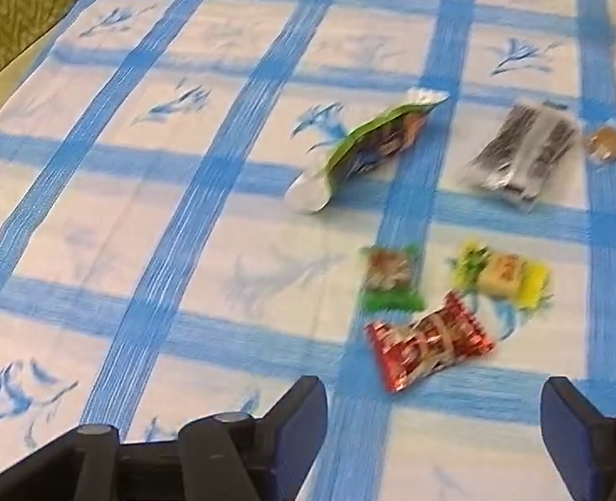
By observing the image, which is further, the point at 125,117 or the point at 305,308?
the point at 125,117

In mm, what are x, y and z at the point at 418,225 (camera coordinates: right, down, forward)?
(62, -14, 348)

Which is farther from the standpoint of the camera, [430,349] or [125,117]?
[125,117]

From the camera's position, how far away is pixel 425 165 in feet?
1.24

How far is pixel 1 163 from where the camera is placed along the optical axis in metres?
0.42

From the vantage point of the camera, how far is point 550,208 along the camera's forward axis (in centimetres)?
34.5

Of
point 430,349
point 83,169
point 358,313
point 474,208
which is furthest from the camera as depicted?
point 83,169

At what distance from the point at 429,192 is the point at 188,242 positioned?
0.14m

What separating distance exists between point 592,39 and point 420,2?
14.8cm

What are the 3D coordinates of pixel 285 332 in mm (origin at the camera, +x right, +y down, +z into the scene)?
(-12, 41, 313)

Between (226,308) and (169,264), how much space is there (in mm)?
48

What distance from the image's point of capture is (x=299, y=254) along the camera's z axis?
344 mm

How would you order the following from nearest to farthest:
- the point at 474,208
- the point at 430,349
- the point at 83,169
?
1. the point at 430,349
2. the point at 474,208
3. the point at 83,169

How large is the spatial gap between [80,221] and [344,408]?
20.5 centimetres

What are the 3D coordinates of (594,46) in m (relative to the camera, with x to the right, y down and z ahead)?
(0.223, -0.164, 0.444)

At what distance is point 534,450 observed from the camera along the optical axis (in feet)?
0.84

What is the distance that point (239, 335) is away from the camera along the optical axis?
0.32 meters

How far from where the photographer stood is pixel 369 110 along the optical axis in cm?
41.5

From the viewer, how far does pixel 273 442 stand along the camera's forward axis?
99 millimetres

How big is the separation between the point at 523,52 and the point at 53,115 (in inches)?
14.32

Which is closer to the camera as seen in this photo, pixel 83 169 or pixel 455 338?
pixel 455 338

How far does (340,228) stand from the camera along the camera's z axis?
35.3 centimetres

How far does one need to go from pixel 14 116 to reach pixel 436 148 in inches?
12.81
